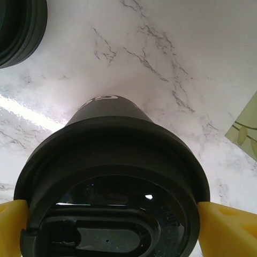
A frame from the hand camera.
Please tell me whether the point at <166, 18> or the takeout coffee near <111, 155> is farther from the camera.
the point at <166, 18>
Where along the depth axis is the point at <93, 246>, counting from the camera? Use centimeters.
8.2 cm
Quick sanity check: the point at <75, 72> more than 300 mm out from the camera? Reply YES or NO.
NO
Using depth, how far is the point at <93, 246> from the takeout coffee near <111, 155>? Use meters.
0.039 m
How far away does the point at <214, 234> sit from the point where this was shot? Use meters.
0.079 m
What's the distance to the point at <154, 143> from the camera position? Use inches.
3.4 in
